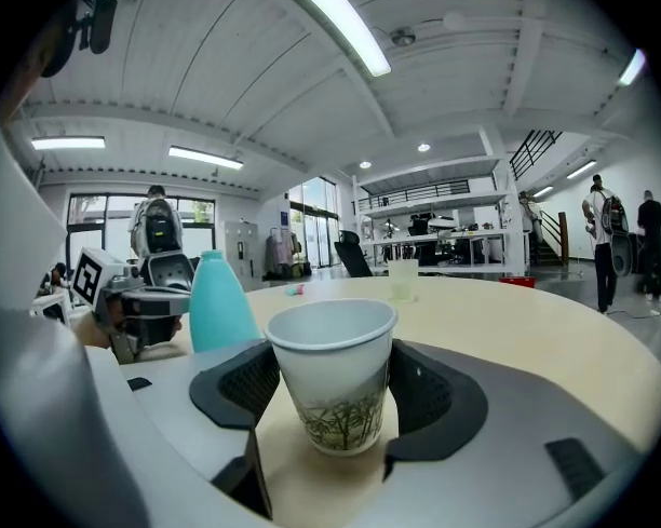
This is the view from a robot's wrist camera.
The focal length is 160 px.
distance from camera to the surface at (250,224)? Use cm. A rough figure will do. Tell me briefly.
Around 375 centimetres.

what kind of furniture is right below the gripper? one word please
table

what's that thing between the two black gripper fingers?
a paper cup with a plant print

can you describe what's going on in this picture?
a gripper is reaching around a paper cup on a pale round table, with a teal bottle-shaped object and another cup nearby. another gripper-like device with a black and white marker is on the left. behind it is a big bright room with white shelving, large windows, stairs and a few people standing around.

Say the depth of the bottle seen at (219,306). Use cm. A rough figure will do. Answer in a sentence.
I'd estimate 15 centimetres.

